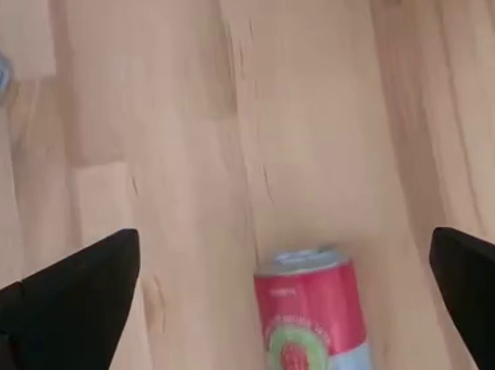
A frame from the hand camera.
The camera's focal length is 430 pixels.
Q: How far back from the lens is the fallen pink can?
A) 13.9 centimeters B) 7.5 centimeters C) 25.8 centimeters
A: C
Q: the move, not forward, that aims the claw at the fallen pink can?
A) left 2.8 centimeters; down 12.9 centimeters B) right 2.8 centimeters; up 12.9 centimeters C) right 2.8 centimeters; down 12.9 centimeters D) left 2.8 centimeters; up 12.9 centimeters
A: C
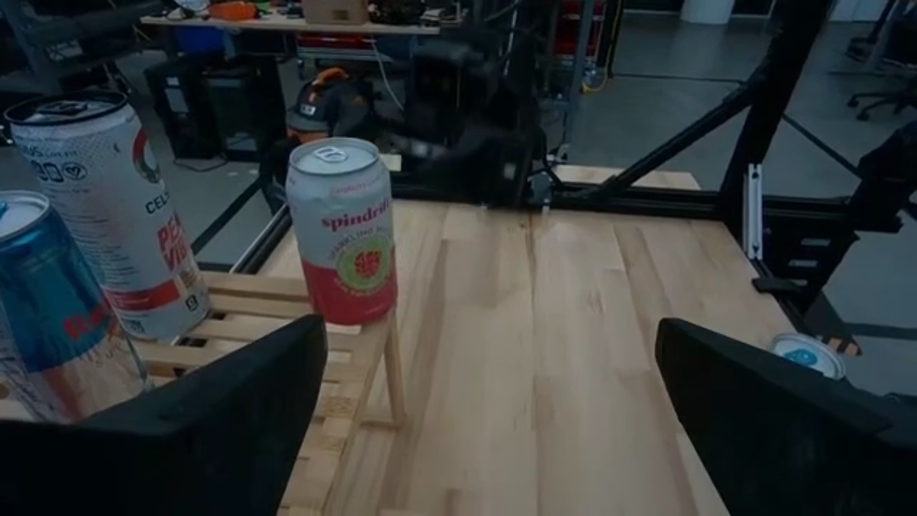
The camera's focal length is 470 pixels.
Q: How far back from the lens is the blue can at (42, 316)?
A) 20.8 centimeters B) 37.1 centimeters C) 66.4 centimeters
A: A
